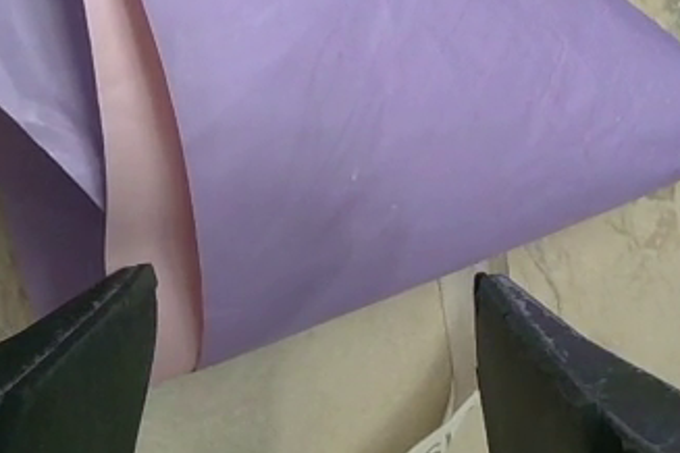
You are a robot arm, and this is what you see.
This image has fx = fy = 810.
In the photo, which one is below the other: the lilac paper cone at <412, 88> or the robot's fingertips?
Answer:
The robot's fingertips.
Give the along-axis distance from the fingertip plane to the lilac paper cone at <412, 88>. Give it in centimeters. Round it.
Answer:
About 5 cm.
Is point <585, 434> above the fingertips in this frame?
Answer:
No.
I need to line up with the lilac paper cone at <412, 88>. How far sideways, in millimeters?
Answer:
Right 20 mm.
